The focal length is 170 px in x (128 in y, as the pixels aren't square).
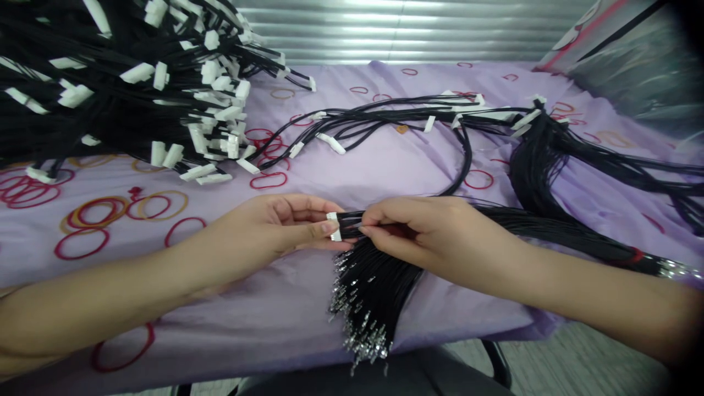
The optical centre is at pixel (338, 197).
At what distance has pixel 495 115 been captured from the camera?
0.850ft

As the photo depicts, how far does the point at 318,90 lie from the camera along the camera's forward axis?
31.9 cm

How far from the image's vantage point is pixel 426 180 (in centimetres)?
20.9

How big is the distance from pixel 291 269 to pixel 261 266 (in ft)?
0.171

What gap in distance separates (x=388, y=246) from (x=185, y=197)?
213mm

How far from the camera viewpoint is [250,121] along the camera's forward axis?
0.262 meters

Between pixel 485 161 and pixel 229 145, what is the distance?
31.2 centimetres

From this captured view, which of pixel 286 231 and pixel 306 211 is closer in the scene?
pixel 286 231

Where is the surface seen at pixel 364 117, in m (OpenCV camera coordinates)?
(0.041, -0.167, 0.271)

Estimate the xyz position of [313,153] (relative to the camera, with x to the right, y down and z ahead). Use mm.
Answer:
(-32, -76, 228)

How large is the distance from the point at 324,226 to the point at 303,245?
0.033m

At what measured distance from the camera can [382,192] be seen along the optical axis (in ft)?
0.636

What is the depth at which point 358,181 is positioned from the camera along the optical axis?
0.663 ft

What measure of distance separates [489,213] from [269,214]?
0.694 feet

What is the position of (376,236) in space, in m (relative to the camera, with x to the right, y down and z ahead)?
(0.030, 0.040, 0.133)

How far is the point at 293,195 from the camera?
0.470ft

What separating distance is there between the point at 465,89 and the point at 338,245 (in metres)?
0.465

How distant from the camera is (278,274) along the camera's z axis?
145mm

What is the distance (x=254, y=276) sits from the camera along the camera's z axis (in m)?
0.143
